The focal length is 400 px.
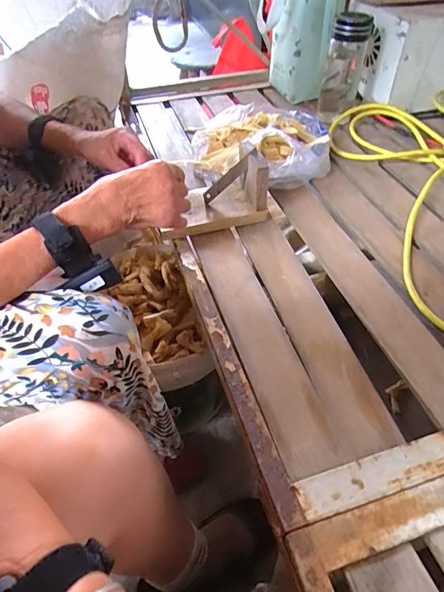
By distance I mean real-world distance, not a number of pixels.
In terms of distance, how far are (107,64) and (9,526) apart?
704mm

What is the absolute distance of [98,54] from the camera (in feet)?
2.148

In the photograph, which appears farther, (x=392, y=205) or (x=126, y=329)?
(x=392, y=205)

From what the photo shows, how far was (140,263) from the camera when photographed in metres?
0.681

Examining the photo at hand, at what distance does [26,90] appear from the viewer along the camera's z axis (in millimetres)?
710

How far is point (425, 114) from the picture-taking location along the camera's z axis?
82.1cm

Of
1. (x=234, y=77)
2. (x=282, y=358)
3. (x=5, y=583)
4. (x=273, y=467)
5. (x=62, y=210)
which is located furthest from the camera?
(x=234, y=77)

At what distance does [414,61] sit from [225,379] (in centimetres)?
69.0

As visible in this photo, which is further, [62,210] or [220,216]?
[220,216]

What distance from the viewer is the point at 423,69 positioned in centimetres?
74.8

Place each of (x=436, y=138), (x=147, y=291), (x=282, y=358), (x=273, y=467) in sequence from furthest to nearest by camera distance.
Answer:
(x=436, y=138) > (x=147, y=291) > (x=282, y=358) > (x=273, y=467)

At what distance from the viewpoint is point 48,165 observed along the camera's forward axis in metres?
0.640

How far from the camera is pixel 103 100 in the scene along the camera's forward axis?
0.716 meters

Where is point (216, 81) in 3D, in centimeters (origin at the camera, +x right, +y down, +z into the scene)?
(-1.2, -49.0, 92.0)

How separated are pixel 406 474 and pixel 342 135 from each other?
623mm

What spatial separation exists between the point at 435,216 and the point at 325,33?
461 millimetres

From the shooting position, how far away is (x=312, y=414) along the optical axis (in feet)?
1.288

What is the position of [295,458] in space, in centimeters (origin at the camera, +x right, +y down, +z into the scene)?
(6.6, 14.7, 36.6)

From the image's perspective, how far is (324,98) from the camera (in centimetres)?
79.9

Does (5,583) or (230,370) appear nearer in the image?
(5,583)

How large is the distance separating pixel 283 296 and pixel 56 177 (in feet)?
1.435

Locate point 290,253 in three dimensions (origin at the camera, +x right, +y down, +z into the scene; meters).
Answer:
(0.092, -0.057, 0.543)

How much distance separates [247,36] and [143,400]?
1525mm
